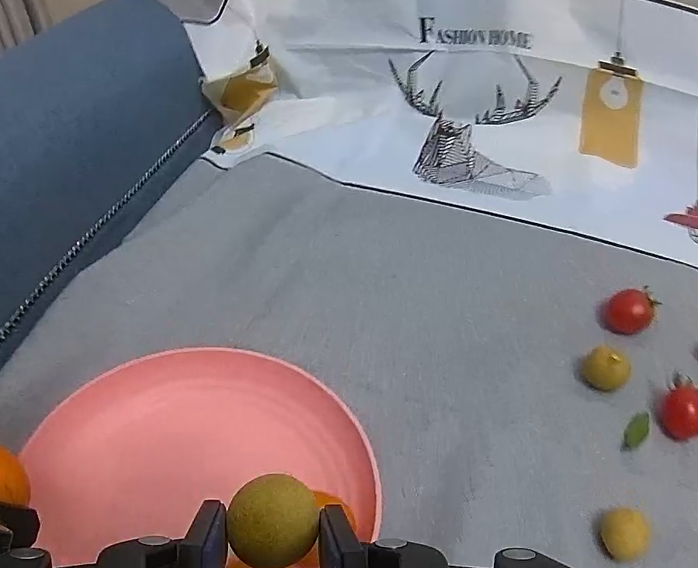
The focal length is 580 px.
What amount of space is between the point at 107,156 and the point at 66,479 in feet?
0.887

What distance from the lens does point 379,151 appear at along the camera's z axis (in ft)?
1.793

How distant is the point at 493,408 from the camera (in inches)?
12.98

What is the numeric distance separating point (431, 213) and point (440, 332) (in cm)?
13.5

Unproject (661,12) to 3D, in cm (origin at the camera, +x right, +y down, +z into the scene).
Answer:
(31.7, -28.4, 47.9)

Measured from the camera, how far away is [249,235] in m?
0.455

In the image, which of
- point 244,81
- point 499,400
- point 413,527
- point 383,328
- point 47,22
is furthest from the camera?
point 47,22

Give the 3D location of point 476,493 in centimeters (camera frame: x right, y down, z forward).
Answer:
(6.9, 10.7, 28.7)

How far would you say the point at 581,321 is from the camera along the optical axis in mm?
383

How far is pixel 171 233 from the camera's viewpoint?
442 millimetres

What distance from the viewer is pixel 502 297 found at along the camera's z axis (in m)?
0.401

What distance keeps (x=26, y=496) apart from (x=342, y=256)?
0.959 feet

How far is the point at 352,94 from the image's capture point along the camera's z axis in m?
0.624

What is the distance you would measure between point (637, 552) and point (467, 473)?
0.103 metres

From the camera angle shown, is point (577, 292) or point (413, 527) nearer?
point (413, 527)

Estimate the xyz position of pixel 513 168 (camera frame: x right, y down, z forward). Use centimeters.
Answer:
(15.4, -11.1, 52.5)

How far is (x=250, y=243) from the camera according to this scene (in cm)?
44.7

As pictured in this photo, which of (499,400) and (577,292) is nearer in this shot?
(499,400)

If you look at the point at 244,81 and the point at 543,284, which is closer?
the point at 543,284

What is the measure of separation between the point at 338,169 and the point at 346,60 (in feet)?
0.539

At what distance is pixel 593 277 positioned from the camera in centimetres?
41.5

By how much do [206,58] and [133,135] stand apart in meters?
0.127

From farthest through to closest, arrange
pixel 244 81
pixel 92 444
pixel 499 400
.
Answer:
pixel 244 81, pixel 499 400, pixel 92 444
